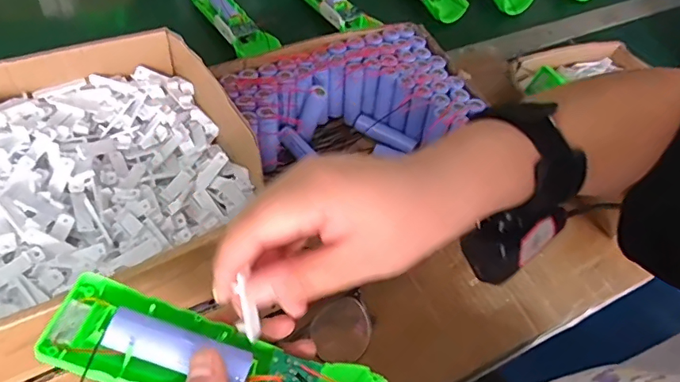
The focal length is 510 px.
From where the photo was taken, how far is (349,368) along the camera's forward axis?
0.269 metres

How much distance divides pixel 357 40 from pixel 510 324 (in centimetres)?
30.5

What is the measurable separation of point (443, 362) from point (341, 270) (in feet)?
0.738

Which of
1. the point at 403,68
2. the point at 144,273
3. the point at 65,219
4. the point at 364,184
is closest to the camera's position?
the point at 364,184

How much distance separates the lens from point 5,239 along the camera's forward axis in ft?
0.962

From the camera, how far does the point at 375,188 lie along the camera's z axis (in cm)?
22.8

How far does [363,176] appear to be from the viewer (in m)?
0.228

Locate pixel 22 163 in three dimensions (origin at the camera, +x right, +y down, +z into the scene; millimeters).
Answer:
(-207, -18, 329)

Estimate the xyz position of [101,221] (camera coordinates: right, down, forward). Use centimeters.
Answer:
(-15.0, 1.9, 31.8)

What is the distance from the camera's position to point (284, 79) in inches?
18.53

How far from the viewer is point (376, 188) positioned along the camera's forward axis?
0.228 meters

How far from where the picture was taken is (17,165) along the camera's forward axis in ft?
1.075

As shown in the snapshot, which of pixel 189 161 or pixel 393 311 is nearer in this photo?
pixel 189 161

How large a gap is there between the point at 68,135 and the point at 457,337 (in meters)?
0.336

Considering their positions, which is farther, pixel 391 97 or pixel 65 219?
pixel 391 97

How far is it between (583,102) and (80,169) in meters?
0.348

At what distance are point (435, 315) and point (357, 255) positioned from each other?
0.731 ft

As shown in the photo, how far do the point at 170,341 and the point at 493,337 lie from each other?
285 mm

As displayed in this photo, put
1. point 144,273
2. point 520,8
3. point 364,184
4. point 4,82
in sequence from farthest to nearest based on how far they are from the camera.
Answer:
point 520,8 → point 4,82 → point 144,273 → point 364,184

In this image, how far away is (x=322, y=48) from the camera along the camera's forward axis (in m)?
0.497

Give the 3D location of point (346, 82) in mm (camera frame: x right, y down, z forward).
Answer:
(7, -107, 497)

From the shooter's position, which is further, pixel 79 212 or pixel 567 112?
pixel 567 112

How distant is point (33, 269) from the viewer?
0.952 ft
